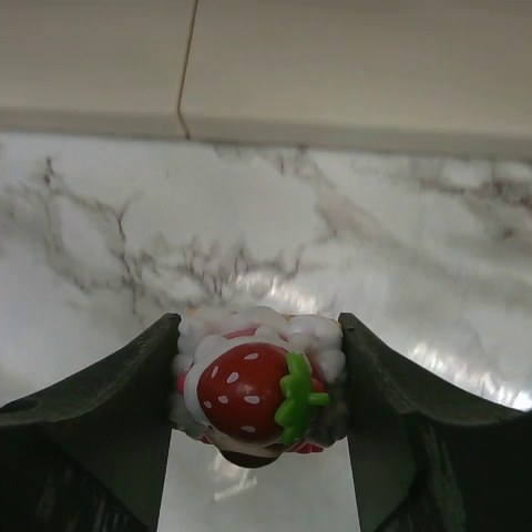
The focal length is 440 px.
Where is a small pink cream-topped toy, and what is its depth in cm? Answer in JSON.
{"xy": [258, 371], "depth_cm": 9.8}
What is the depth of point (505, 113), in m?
0.194
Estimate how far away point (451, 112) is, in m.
0.197
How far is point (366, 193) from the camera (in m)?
0.219
